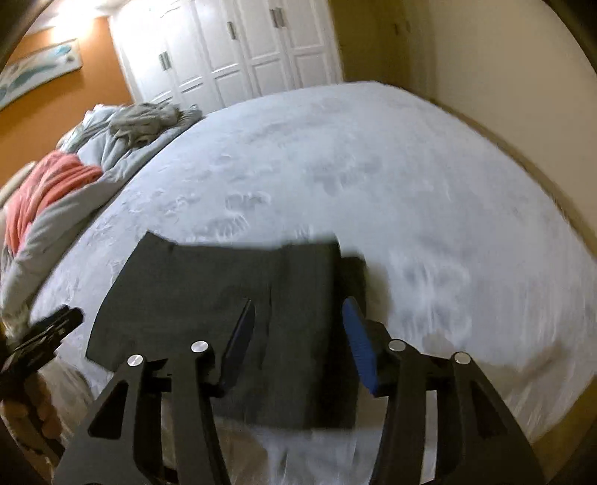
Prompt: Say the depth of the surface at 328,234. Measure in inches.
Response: 11.0 inches

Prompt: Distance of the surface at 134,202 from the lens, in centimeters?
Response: 55.8 centimeters

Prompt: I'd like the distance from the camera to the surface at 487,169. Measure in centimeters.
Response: 31.7 centimeters

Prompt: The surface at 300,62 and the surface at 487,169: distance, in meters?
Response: 2.134 meters

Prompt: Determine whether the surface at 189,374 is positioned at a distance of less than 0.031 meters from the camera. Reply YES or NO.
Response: NO

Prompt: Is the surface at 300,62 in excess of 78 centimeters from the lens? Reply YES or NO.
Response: YES

